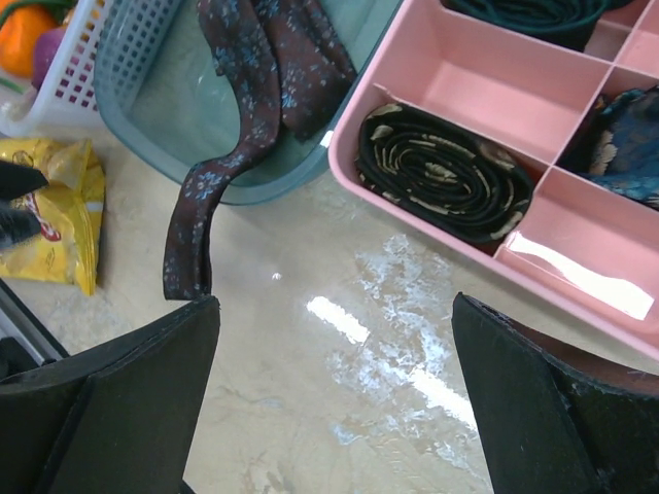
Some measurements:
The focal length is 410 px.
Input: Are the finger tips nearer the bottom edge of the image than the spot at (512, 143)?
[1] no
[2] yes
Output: [2]
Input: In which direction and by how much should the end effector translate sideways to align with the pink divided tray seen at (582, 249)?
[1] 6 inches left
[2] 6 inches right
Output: [2]
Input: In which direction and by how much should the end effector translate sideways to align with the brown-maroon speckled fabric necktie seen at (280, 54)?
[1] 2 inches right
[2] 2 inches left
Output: [2]
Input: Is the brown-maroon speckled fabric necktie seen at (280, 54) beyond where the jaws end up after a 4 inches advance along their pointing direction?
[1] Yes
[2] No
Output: [1]
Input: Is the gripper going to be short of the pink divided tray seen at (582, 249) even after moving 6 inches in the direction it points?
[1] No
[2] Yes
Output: [1]
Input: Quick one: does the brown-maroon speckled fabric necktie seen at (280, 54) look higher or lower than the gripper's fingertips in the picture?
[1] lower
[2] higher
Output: [2]
